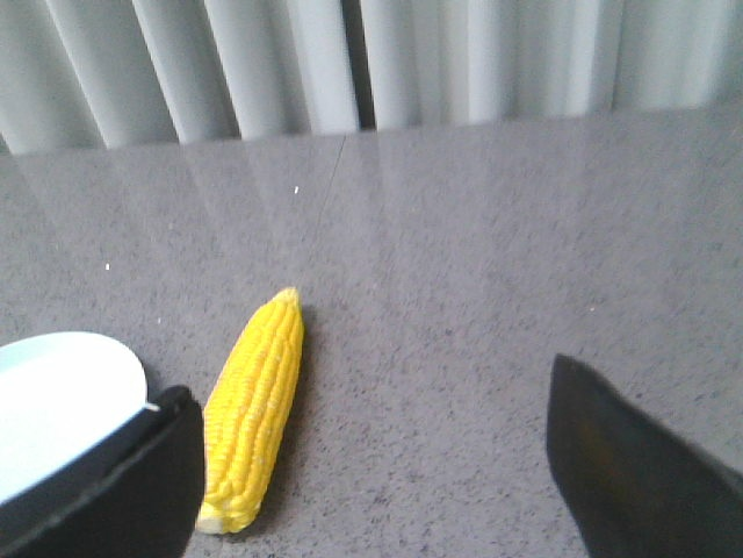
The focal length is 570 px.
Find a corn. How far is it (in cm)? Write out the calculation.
Position in the image: (246, 412)
Endpoints: (210, 399), (285, 420)
Apparent size = √((285 − 210)² + (420 − 399)²) = 78 px
Real size ≈ 4.5 cm
Depth = focal length × real size / apparent size = 570 × 4.5 / 78 = 32.9 cm
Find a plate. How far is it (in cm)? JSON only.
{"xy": [73, 386], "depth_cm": 41.0}
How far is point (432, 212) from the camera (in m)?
0.543
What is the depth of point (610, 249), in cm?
46.7
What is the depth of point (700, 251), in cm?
45.1
